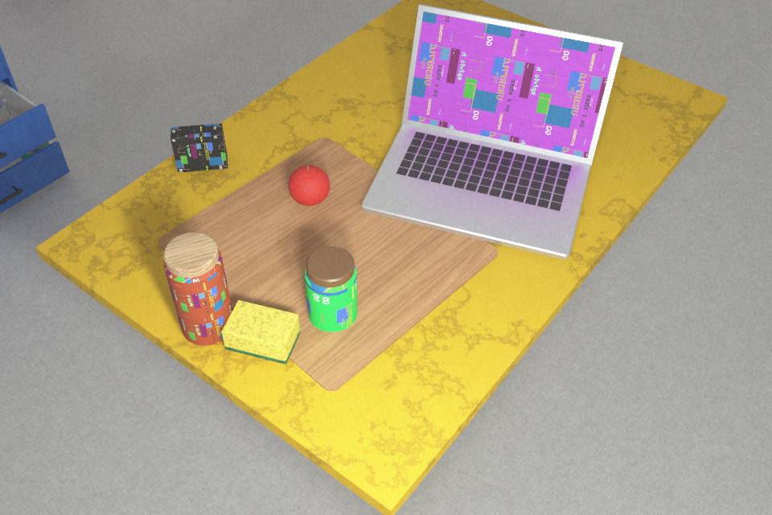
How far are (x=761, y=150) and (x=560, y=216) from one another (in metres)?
1.68

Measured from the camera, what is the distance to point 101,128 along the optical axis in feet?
8.61

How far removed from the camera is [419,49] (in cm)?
131.8

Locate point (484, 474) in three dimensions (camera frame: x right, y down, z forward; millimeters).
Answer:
(221, 486, 1814)

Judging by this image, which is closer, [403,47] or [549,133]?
[549,133]

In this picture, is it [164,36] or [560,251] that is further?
[164,36]

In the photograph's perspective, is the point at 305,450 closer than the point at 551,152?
Yes

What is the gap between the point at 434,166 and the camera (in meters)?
1.30

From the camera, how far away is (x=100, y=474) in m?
1.80

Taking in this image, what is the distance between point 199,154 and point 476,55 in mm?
470

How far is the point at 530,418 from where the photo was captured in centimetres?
191.2

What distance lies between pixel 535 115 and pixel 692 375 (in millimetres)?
1012

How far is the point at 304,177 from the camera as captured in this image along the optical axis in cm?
121.5

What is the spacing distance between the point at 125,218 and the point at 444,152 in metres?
0.51

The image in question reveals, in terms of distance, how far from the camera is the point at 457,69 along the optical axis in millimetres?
1313

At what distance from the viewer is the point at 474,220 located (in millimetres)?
1221

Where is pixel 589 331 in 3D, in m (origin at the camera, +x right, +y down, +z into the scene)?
(0.527, 0.190, 2.090)
